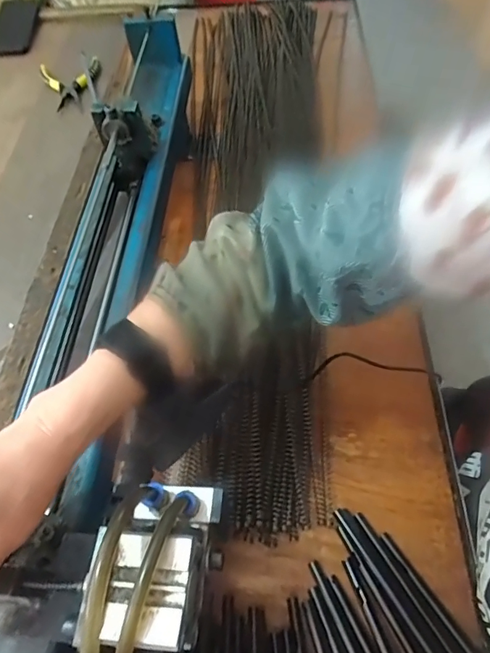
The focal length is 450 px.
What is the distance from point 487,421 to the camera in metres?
0.496

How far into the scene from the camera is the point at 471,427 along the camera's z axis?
0.501 metres

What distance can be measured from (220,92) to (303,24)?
24.8 cm

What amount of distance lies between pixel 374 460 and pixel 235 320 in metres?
0.213

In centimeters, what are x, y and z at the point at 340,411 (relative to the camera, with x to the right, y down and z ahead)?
(9.5, 8.5, 44.5)

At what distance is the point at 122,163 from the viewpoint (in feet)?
1.751

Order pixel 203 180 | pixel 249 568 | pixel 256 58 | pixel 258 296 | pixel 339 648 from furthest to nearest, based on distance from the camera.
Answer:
pixel 256 58
pixel 203 180
pixel 249 568
pixel 339 648
pixel 258 296

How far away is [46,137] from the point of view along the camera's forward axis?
71.0 centimetres

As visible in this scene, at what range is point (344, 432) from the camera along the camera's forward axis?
43.5 cm

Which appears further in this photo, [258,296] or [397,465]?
[397,465]

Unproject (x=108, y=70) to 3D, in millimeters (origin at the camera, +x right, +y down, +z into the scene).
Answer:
(-251, -470, 819)

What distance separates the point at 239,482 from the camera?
15.03 inches

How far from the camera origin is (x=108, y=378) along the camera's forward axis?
265 mm

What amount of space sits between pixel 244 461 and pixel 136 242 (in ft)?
0.812

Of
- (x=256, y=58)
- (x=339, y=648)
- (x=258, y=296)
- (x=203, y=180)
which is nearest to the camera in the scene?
(x=258, y=296)

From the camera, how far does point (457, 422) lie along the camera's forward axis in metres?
0.509

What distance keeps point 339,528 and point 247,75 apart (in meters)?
0.726

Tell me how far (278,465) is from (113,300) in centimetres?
22.6

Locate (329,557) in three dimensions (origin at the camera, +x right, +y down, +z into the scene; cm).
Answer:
(7.1, 19.4, 37.5)

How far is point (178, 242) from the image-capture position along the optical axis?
1.916 ft

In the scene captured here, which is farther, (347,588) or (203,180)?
(203,180)

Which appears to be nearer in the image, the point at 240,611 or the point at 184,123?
the point at 240,611

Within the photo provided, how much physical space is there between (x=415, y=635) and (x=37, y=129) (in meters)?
0.818
